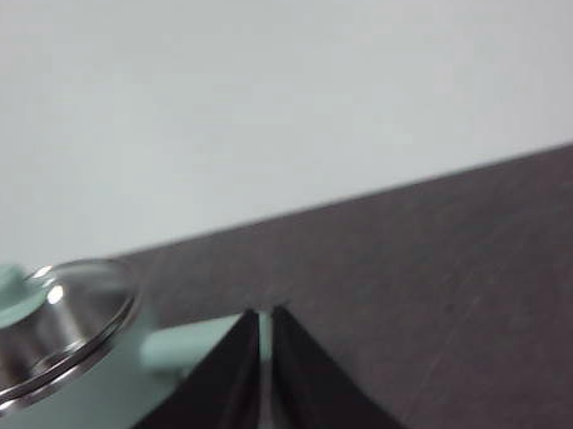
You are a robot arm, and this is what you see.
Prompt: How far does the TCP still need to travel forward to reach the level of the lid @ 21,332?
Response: 7.3 in

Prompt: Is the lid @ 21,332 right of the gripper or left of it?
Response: left

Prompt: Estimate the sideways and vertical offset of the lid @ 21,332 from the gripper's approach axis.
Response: 5.8 in to the left / 5.2 in down

